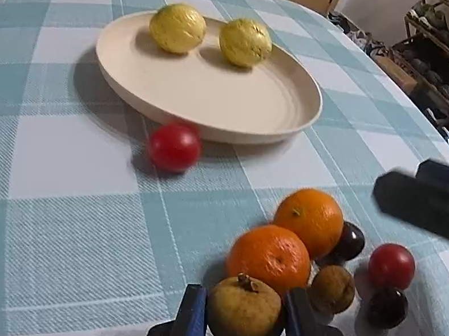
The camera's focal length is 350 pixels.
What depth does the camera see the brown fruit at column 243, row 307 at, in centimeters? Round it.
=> 12cm
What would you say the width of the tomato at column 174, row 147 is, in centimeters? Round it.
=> 4cm
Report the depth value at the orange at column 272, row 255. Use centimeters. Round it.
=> 18cm
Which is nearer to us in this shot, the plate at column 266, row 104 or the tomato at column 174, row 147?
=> the tomato
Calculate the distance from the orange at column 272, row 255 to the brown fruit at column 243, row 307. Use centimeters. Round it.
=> 7cm
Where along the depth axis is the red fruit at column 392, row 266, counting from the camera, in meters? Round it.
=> 0.23m
